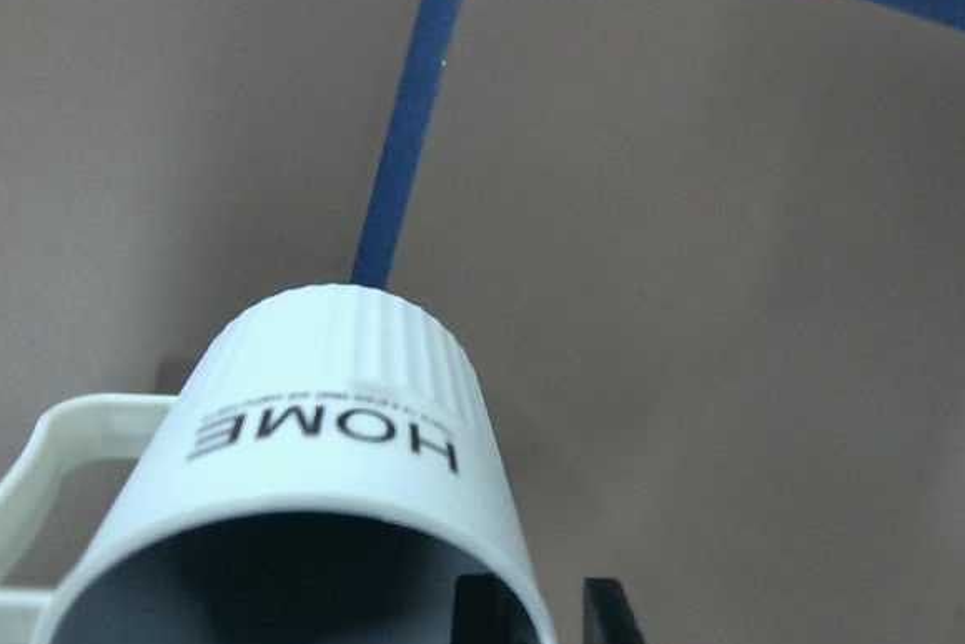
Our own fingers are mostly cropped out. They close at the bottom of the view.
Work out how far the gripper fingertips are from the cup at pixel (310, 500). 6.7 centimetres.
